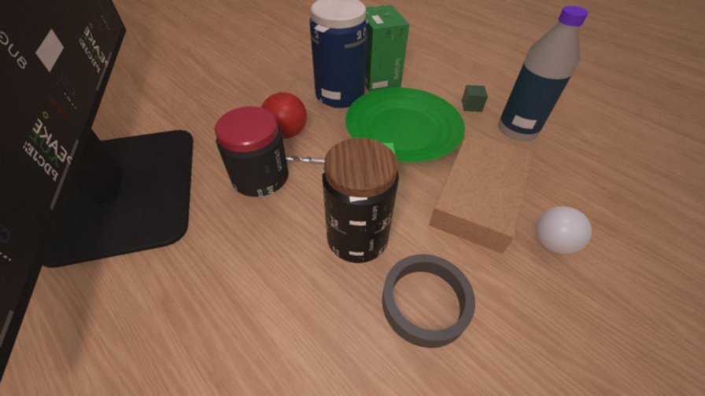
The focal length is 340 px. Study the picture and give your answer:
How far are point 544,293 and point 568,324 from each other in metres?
0.037

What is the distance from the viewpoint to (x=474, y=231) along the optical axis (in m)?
0.414

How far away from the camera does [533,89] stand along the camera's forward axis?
1.606 ft

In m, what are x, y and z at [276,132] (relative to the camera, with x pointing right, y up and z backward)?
(-0.095, 0.082, -0.425)

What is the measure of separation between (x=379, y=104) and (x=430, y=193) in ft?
0.679

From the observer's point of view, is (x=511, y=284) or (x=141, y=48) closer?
(x=511, y=284)

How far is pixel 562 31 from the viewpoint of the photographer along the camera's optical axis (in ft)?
1.448

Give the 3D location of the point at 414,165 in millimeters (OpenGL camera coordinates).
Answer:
(93, 49, -516)

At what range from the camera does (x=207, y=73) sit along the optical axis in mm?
672

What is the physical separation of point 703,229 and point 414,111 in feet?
1.406

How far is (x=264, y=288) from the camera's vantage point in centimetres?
38.7

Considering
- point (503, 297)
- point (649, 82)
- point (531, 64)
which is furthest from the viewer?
point (649, 82)

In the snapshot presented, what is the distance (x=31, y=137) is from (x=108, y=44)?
0.849ft

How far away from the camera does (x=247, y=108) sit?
1.440 feet

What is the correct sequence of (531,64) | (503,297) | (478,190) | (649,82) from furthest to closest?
(649,82) > (531,64) > (478,190) > (503,297)

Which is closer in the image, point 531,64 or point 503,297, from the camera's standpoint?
point 503,297

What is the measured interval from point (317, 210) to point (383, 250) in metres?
0.108

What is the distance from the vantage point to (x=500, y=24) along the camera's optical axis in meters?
0.828

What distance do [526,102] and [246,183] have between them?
41.9 centimetres

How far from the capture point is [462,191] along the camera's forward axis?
0.433 meters

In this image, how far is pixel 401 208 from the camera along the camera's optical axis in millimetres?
463

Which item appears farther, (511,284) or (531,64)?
(531,64)

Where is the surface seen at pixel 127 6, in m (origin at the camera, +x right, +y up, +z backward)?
(-0.571, 0.486, -0.865)
